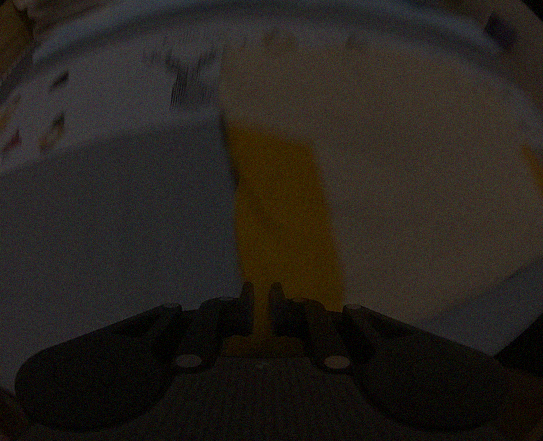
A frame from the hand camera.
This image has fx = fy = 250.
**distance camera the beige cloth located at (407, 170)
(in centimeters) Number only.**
25

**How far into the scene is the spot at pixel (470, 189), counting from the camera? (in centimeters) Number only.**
24

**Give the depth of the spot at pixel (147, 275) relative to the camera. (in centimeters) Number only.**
21

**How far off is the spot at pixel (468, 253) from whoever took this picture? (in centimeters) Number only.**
22

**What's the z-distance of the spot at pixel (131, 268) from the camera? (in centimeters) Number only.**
21

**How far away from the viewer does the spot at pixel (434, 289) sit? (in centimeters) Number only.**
20

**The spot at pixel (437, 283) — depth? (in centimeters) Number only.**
21

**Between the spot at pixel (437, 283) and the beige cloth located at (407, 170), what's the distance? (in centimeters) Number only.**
13

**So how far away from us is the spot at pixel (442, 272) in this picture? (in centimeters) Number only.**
21

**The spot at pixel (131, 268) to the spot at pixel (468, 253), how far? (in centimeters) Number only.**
36

